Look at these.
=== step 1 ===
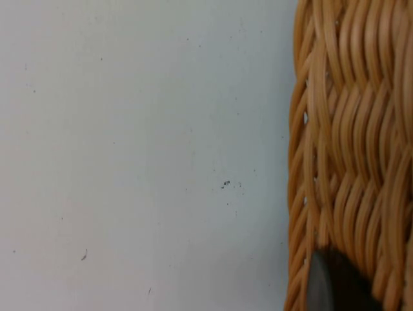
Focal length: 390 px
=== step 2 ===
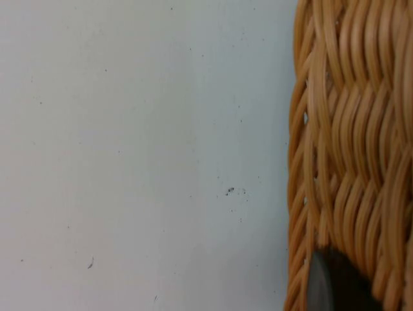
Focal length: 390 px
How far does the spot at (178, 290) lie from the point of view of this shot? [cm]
roughly 24.8 centimeters
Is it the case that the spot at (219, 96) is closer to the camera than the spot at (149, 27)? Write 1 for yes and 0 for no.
0
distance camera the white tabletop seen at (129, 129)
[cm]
roughly 21.8 centimeters
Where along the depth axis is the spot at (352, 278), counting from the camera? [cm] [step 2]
roughly 9.4 centimeters
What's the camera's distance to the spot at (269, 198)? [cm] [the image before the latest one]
roughly 29.0 centimeters
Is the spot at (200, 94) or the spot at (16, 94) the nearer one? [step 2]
the spot at (16, 94)
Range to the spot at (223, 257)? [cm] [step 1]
roughly 26.7 centimeters
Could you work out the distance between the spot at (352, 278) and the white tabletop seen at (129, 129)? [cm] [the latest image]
roughly 15.3 centimeters
